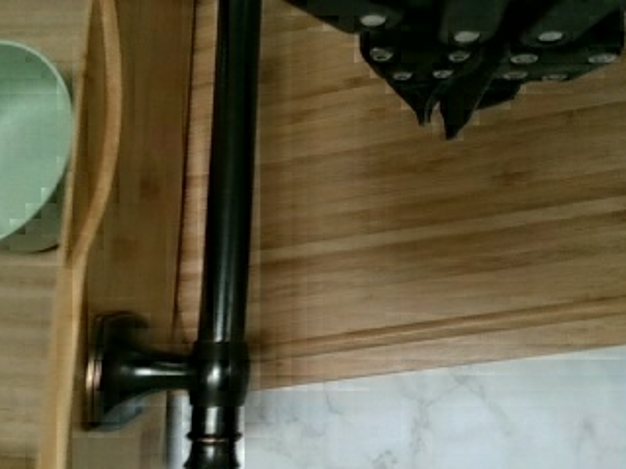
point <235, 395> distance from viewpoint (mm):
267
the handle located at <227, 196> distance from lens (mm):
282
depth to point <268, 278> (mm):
349
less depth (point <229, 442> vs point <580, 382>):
point <229, 442>
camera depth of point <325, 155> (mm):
354
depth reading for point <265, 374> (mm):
341
